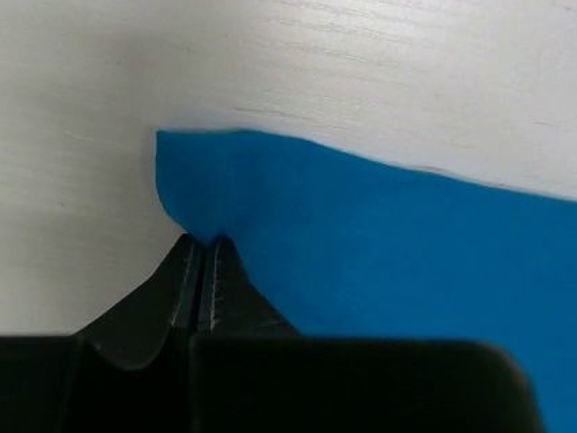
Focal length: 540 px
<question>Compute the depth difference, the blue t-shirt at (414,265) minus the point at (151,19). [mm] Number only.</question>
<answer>38</answer>
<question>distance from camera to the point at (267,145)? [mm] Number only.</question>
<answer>137</answer>
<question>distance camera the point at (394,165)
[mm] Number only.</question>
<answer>146</answer>
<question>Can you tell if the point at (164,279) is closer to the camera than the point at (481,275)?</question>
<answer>yes</answer>
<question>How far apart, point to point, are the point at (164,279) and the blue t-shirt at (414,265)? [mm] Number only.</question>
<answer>80</answer>
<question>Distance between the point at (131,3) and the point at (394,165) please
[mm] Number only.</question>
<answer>78</answer>
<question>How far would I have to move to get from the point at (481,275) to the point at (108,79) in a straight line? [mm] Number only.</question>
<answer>117</answer>
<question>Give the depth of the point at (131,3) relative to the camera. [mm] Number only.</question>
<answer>118</answer>
